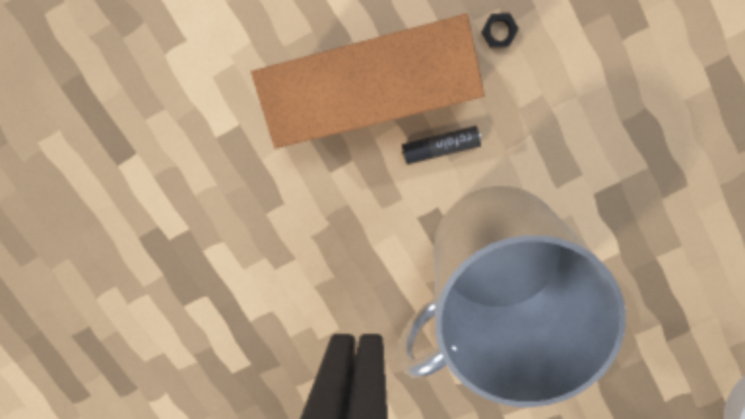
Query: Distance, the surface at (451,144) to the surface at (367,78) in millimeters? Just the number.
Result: 90
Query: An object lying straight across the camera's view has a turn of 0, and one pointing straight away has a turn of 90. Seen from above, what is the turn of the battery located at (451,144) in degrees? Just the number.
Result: 16
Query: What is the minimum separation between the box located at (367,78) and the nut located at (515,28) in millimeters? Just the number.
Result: 14
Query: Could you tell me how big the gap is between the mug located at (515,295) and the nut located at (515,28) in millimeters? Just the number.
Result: 89
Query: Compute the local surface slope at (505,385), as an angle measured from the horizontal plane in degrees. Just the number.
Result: 90
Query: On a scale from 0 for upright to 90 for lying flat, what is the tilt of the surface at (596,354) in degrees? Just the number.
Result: 1
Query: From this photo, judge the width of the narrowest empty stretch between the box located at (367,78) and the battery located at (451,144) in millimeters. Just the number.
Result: 20
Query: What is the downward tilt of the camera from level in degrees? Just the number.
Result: 74
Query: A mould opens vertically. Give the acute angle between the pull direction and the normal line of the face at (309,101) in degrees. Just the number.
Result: 0
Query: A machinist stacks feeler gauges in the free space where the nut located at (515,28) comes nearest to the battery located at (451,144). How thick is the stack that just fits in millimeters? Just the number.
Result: 48
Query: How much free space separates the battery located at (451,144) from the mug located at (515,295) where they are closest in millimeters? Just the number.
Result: 29
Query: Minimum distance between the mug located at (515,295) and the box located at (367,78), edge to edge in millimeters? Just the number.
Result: 63
